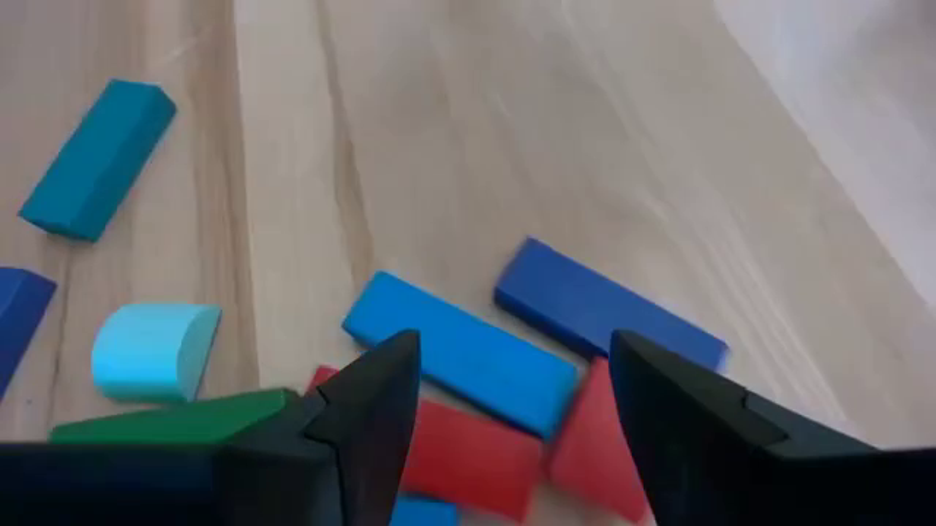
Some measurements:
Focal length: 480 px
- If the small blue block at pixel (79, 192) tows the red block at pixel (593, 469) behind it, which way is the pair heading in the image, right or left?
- Left
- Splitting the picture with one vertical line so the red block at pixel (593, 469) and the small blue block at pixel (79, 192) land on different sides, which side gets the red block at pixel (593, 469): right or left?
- Right
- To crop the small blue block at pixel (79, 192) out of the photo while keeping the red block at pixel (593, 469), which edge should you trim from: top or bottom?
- Top
